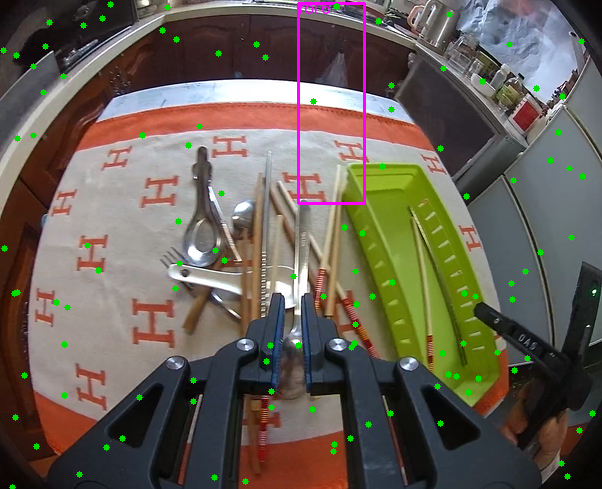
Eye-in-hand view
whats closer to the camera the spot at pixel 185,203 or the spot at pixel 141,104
the spot at pixel 185,203

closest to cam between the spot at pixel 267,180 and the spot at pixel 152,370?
the spot at pixel 152,370

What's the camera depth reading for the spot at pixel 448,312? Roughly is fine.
about 23 centimeters

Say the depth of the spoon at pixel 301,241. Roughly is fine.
about 24 centimeters

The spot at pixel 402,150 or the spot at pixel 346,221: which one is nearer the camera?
the spot at pixel 346,221

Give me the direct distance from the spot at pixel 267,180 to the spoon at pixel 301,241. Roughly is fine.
about 9 centimeters

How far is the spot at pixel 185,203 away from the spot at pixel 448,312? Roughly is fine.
about 34 centimeters

